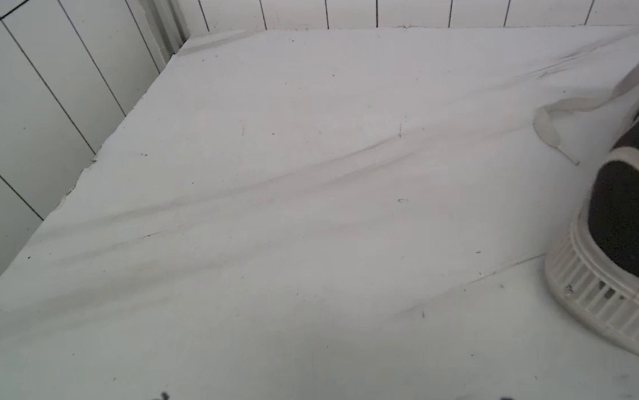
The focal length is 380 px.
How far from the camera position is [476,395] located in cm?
17.7

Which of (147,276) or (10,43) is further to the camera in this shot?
(10,43)

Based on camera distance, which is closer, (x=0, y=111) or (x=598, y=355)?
(x=598, y=355)

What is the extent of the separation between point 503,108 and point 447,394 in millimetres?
211

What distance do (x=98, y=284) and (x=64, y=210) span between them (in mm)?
87

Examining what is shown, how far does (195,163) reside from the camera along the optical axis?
0.989 feet

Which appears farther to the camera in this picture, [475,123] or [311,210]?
[475,123]

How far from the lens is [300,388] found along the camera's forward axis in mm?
187

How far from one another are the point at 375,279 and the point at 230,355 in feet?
0.287

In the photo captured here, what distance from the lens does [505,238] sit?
225 mm

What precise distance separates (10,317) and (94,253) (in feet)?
0.185

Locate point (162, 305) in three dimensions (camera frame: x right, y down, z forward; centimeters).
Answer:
(-9.2, 5.8, 22.4)

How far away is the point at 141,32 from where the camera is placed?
454mm

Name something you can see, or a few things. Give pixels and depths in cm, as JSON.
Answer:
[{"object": "white marble-patterned tabletop", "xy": [289, 212], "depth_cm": 25.6}]

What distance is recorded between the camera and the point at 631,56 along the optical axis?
1.076ft

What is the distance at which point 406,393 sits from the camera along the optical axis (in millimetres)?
180

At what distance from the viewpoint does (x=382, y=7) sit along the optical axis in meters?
0.416

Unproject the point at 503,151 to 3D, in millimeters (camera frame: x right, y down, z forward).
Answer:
(129, -32, 268)
